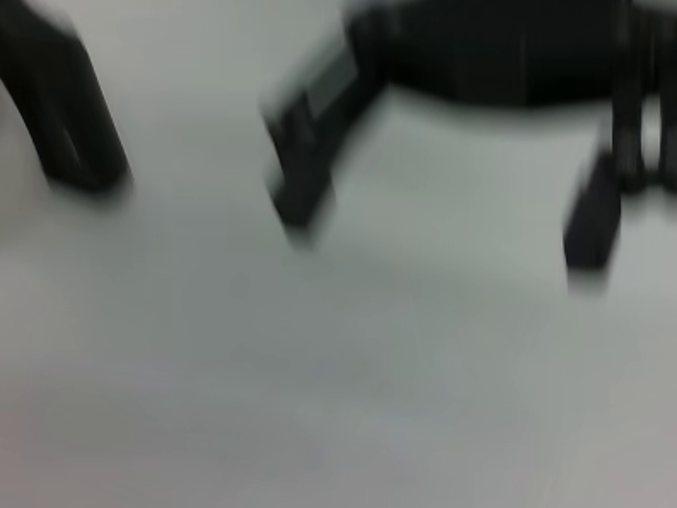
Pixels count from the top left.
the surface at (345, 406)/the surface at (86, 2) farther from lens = surface at (86, 2)
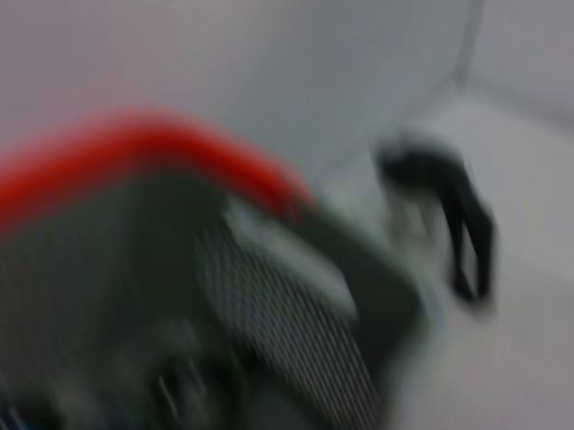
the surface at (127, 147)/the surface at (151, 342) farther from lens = surface at (151, 342)
